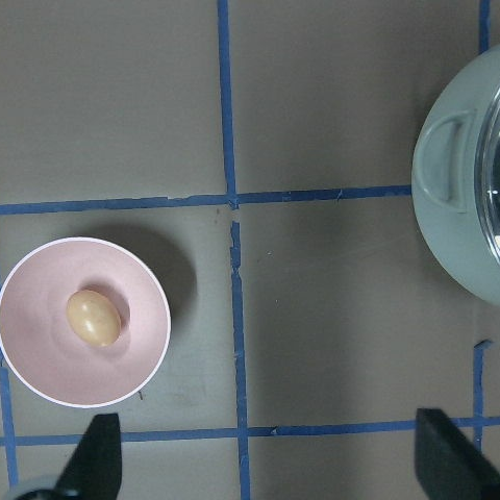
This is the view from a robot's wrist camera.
Input: Relative to my gripper, is the egg at pixel [93, 317] on the left or the right?
Output: left
Input: Along the direction of approach, how far does the egg at pixel [93, 317] lie ahead of the tips? [m]
Output: 0.283
